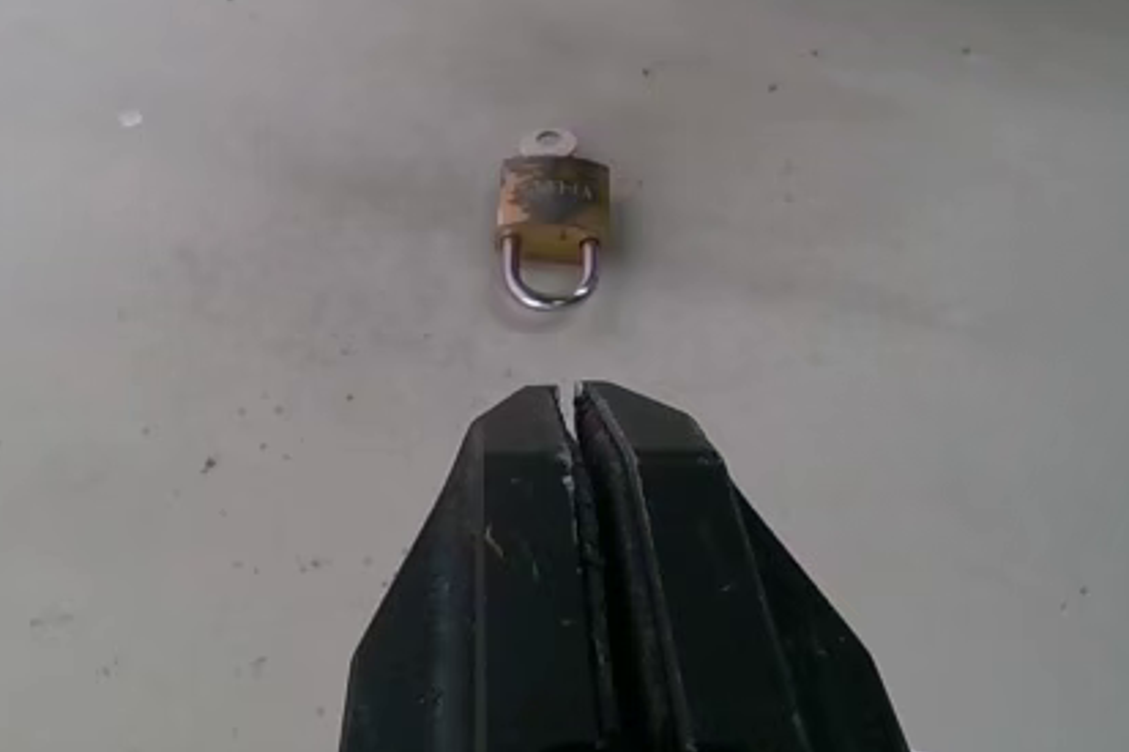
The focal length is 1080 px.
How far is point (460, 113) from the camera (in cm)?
25.3
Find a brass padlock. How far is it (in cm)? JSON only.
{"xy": [556, 195], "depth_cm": 22.4}
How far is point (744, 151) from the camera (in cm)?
24.6
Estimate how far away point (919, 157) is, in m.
0.25
